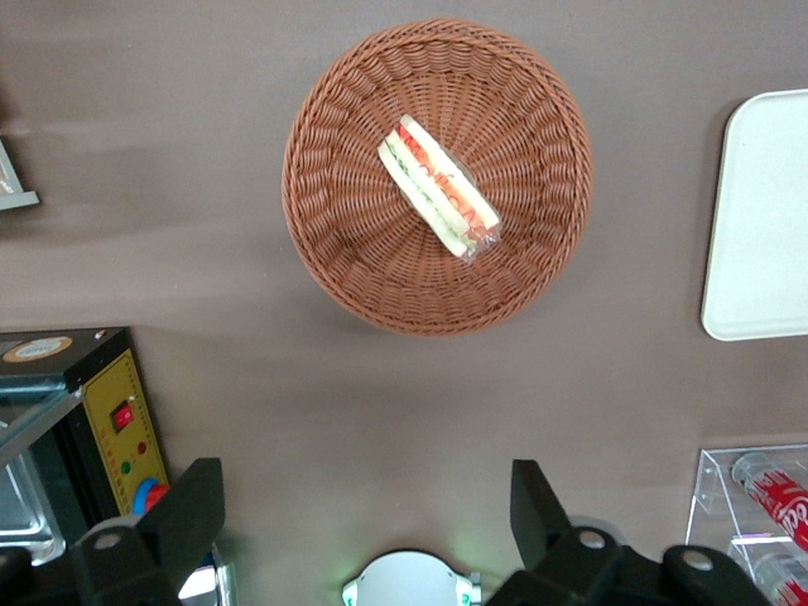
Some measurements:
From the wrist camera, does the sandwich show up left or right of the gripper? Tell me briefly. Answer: It's right for the sandwich.
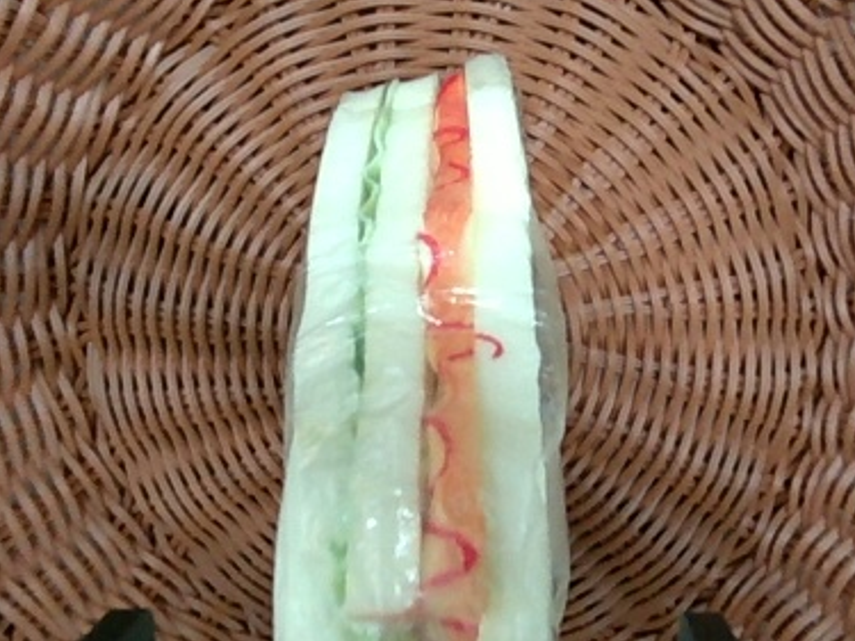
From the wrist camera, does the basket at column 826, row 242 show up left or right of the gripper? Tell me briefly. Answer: It's right for the basket.
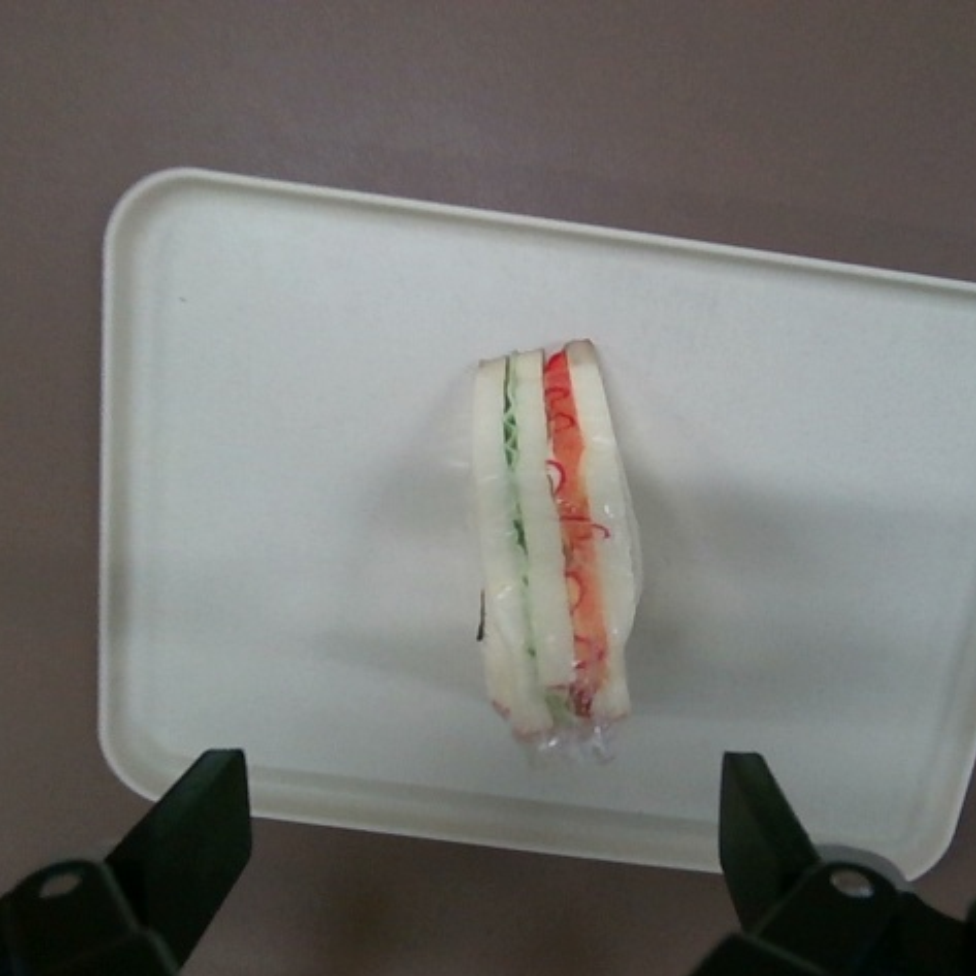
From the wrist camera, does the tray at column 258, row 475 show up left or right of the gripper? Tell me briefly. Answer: It's left for the tray.
